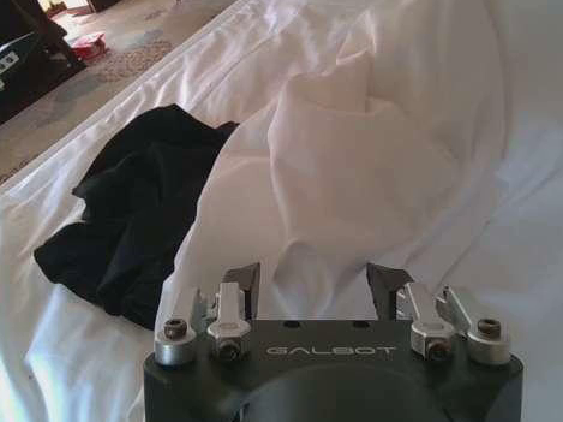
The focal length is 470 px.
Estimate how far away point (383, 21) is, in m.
0.304
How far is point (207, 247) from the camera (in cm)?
21.7
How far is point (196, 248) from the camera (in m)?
0.217
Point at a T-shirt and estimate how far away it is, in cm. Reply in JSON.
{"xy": [136, 204], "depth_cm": 54.9}
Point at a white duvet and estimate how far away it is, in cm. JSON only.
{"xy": [334, 156], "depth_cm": 23.8}
